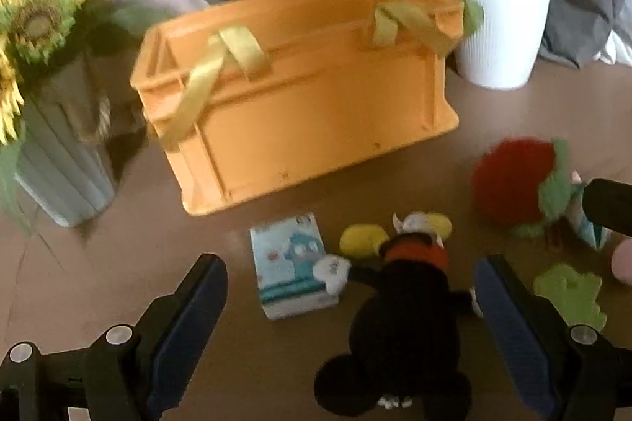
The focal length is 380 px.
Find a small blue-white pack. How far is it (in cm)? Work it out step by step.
Location: (291, 273)
Endpoints: (256, 276), (322, 259)
Size in pixels = sqrt((322 - 256)**2 + (276 - 259)**2) = 68 px
Real size ~ 4.7 cm
Distance = focal length * real size / size in pixels = 380 * 4.7 / 68 = 26.3 cm
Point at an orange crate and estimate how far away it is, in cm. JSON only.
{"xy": [294, 102], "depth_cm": 30.9}
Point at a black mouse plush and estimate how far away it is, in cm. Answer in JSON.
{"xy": [402, 332], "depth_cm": 18.6}
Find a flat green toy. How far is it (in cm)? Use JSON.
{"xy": [573, 291], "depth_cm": 19.9}
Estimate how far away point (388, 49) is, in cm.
30.8
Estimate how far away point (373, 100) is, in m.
0.342
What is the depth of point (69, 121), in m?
0.281
